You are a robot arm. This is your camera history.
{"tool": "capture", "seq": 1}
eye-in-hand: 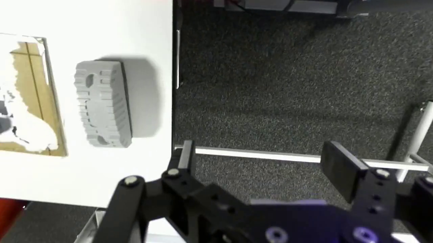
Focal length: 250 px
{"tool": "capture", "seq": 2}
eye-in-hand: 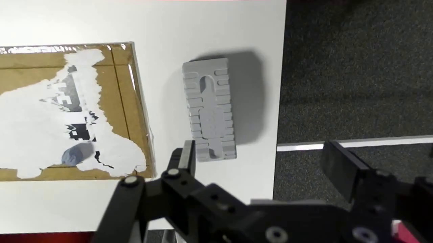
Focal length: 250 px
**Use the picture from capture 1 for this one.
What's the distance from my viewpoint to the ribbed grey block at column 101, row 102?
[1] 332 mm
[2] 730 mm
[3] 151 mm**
[1]

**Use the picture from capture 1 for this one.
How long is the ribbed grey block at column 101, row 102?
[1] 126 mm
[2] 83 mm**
[1]

